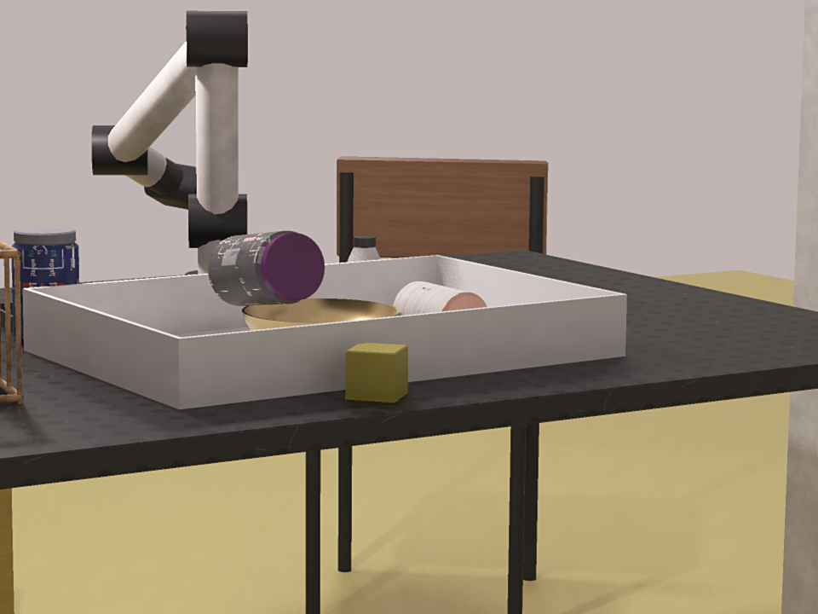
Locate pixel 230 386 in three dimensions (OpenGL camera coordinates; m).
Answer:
(-0.189, -0.084, -2.246)

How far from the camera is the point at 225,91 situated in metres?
2.821

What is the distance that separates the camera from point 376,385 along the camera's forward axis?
2.256 meters

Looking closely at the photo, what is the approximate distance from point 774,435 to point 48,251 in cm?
343.3

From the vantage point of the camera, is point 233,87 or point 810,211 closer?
point 233,87

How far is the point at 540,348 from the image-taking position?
2471mm

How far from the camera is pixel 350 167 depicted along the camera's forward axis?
4.227 m

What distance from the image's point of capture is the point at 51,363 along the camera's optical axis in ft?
8.076

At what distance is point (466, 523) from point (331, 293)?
80.63 inches

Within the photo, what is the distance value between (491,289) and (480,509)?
7.098 feet

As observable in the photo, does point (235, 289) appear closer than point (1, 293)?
Yes

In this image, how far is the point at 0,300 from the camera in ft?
9.568

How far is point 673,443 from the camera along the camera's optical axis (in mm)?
5562

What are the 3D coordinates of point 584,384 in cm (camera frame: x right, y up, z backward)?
(19.7, -8.6, -237.1)

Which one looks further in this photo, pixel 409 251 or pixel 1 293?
pixel 409 251

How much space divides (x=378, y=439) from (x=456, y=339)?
0.239 m

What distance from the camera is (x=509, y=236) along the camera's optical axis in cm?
420.8

